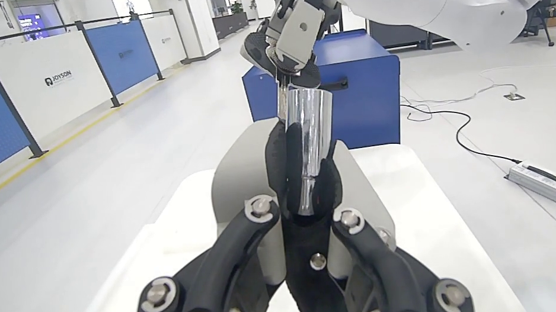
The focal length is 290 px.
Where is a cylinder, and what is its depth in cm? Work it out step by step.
Position in the image: (310, 108)
Edges: (309, 89), (309, 215)
Span in the image = 215 - 89 = 126 px
Physical span ≈ 5.1 cm
Distance from the camera = focal length · physical span / span in the image = 290 · 5.1 / 126 = 11.7 cm
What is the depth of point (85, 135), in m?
3.132
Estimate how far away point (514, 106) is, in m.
2.156
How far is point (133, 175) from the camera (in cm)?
212.0
